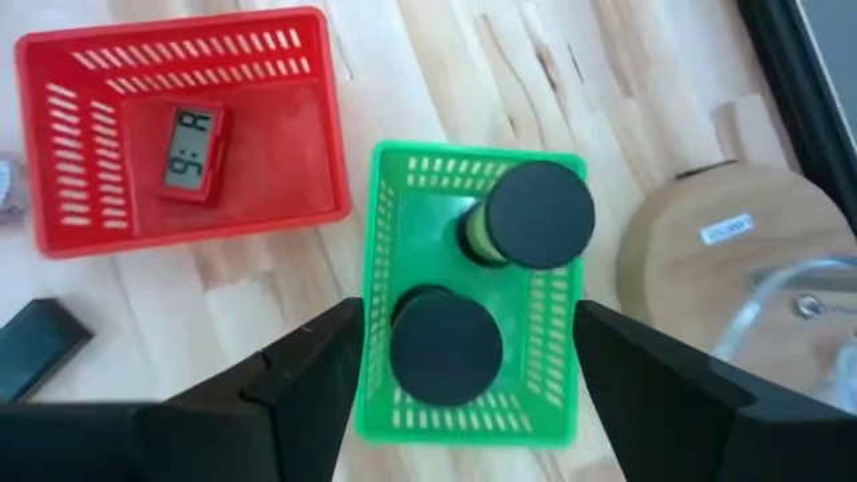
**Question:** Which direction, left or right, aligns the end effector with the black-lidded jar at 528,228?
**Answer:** right

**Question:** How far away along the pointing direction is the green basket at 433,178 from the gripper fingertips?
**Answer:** 6.2 inches

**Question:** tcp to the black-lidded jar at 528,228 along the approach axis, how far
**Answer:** 3.1 inches

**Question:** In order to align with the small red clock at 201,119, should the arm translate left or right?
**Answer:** left

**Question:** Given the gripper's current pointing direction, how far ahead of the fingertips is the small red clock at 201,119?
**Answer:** 6.8 inches

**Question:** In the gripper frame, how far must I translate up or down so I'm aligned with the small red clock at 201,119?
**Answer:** up by 1.4 inches

